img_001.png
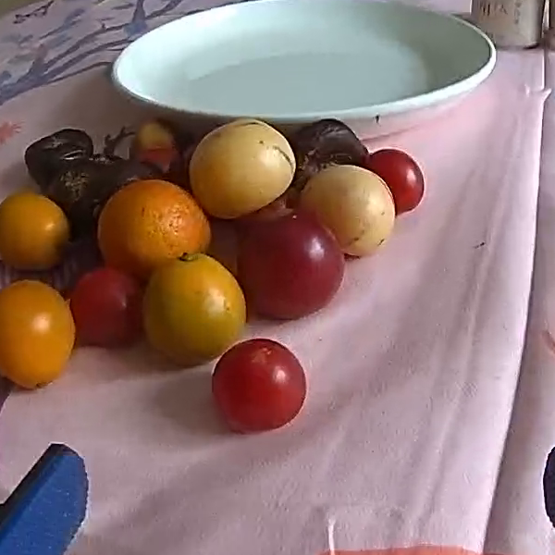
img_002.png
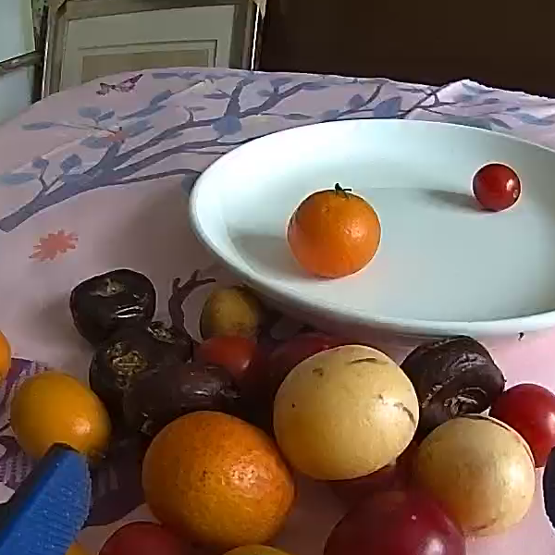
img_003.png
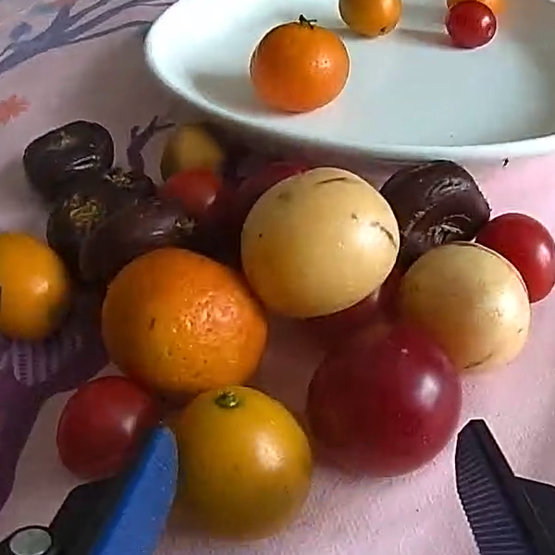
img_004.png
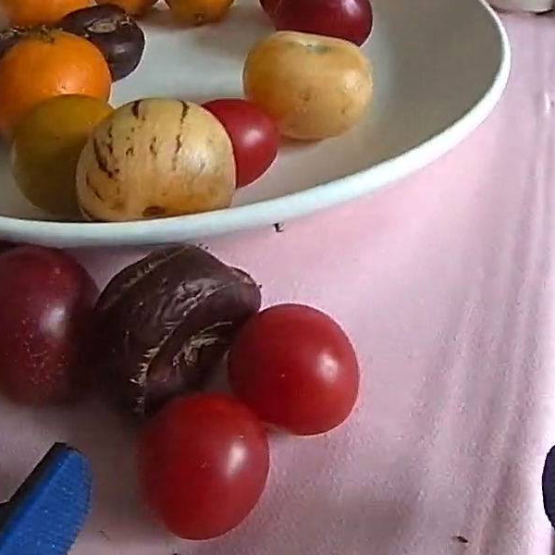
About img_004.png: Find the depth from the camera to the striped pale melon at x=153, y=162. Somewhere near 0.122 meters.
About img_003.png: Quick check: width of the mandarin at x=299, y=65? Probably around 0.045 meters.
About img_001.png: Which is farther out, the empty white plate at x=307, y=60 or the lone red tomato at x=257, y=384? The empty white plate is the farther one.
